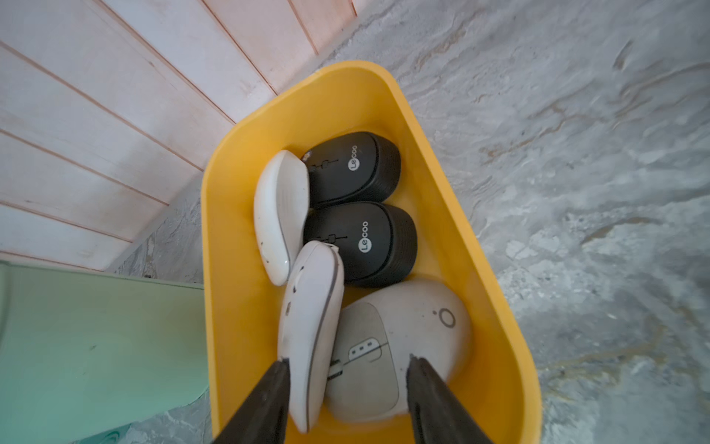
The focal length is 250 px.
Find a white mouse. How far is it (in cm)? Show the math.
Position in the image: (311, 326)
Edge pixels: (278, 331), (334, 341)
Size in pixels = √((334 - 278)² + (341 - 331)²) = 57 px
True size ≈ 3.1 cm
Depth = focal length · true size / size in pixels = 250 · 3.1 / 57 = 13.6 cm
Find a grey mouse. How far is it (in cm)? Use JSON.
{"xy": [415, 331], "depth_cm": 13.3}
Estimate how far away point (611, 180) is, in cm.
15.4
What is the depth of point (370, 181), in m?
0.18
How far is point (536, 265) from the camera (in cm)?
15.6
